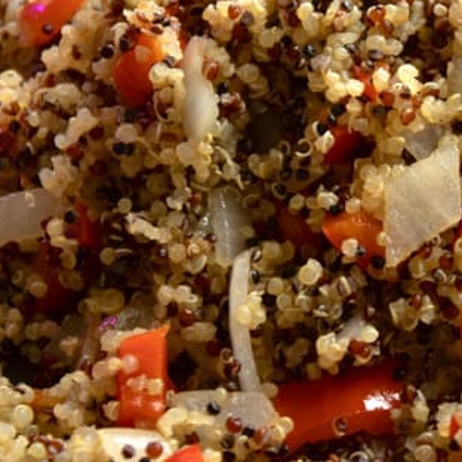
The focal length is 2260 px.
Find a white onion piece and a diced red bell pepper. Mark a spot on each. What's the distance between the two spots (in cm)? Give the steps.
White onion piece: pixel (239, 325), depth ≈ 38.7 cm
Diced red bell pepper: pixel (341, 404), depth ≈ 38.2 cm
Difference in the image plane ≈ 2.2 cm
Depth difference = 38.7 − 38.2 = 0.5 cm
Straight-line distance = √(difference in the image plane² + depth difference²) = √(2.2² + 0.5²) = 2.3 cm
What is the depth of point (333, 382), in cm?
38.7
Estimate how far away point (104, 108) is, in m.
0.403
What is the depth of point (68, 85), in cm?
40.9
